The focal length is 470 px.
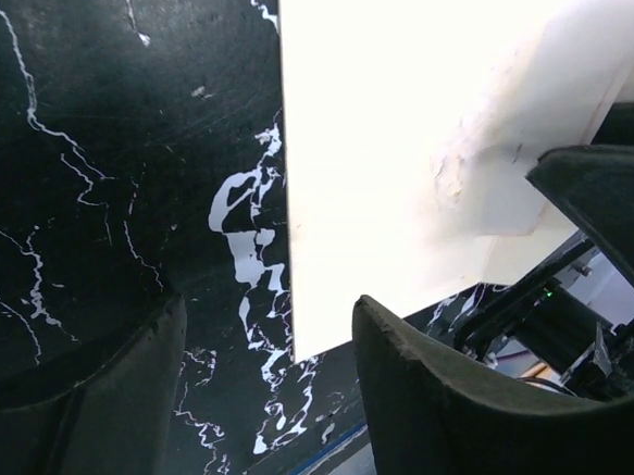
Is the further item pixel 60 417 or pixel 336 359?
pixel 336 359

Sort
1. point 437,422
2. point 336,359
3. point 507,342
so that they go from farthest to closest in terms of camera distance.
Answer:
point 507,342 → point 336,359 → point 437,422

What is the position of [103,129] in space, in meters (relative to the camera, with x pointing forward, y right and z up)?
(0.099, -0.046, 0.024)

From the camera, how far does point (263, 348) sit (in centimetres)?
19.9

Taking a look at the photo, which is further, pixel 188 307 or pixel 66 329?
pixel 188 307

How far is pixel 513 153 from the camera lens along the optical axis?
0.196 meters

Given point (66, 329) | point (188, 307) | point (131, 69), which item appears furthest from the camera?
point (188, 307)

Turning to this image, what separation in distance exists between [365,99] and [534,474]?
113 mm

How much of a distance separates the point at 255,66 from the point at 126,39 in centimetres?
3.3

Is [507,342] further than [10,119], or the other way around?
[507,342]

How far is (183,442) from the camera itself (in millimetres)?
206

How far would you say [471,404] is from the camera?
0.064 m

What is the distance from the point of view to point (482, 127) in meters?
0.185

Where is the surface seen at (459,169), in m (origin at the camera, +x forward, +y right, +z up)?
(0.196, 0.057, 0.028)

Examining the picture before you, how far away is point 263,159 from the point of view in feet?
0.441

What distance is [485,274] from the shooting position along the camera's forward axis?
0.289m

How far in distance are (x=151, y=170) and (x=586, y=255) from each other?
458 millimetres

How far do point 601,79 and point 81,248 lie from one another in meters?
0.178

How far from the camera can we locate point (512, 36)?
162 mm

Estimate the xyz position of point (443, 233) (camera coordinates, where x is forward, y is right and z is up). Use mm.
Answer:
(228, 59, 2)

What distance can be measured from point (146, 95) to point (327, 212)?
8.0cm

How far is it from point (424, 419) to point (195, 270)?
8.7cm

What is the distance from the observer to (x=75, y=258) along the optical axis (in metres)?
0.113
